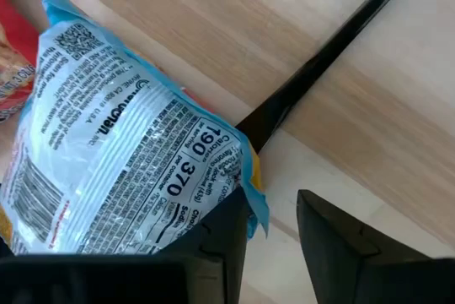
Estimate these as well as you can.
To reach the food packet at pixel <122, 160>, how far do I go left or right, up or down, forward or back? To get to the food packet at pixel <122, 160>: 5.1 centimeters left, 2.2 centimeters up and 1.5 centimeters back.
